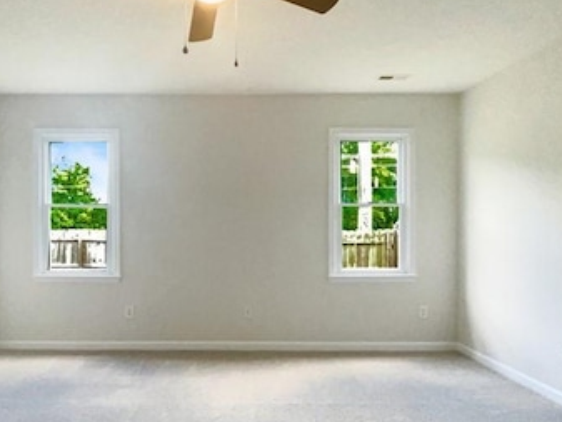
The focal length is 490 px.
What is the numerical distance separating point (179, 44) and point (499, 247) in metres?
3.17

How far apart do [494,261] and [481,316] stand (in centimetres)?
55

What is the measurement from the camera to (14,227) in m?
4.66

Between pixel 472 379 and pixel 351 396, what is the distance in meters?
1.19

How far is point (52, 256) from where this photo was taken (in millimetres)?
4789

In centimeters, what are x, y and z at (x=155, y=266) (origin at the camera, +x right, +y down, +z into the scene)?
(-129, 57, 484)

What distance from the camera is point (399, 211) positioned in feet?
17.6

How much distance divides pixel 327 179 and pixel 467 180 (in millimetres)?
1325

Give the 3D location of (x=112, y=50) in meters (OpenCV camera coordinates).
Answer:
(-1.29, -1.19, 3.72)

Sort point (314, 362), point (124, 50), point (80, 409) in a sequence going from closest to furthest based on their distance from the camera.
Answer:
1. point (80, 409)
2. point (124, 50)
3. point (314, 362)

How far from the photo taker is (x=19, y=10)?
2.99 metres

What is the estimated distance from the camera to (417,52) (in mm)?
4118

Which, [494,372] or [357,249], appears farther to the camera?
[357,249]

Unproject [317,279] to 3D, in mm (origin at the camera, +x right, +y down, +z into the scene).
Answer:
(349, 721, 5060)

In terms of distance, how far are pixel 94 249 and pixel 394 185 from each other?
319 cm

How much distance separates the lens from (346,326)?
5.06 meters

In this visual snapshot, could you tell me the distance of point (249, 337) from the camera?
4.91 meters

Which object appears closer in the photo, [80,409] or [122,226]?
[80,409]

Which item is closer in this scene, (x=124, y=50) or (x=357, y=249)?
(x=124, y=50)

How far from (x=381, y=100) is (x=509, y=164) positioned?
143 cm

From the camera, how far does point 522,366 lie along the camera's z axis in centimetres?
411

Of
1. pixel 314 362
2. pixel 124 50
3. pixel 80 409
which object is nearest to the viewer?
pixel 80 409

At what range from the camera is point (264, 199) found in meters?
5.06
